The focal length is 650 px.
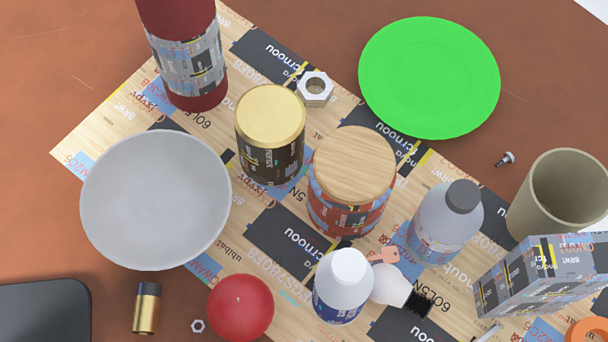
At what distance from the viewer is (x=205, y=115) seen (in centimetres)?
77.4

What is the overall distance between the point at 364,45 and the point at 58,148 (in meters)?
0.391

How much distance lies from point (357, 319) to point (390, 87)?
11.20 inches

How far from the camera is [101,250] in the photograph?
65.6 centimetres

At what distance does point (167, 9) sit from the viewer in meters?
0.596

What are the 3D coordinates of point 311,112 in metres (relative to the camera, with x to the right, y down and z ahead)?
(0.009, -0.070, 0.779)

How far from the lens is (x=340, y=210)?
0.624 metres

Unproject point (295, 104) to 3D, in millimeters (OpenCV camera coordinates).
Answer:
(-9, -67, 658)

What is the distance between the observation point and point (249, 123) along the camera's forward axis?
2.126 ft

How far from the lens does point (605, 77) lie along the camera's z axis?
31.87 inches

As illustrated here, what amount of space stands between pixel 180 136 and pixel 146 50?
160mm

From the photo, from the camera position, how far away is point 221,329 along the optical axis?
62.9cm

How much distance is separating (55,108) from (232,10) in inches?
9.91

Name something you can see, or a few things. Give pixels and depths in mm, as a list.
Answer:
- nut (315, 81): 784 mm
- box (543, 275): 524 mm
- bowl (155, 199): 726 mm
- bottle (341, 286): 564 mm

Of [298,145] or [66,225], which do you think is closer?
[298,145]

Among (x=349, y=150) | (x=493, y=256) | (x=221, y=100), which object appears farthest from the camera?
(x=221, y=100)

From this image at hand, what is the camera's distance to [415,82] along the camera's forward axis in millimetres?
794

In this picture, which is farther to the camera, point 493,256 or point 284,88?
point 493,256
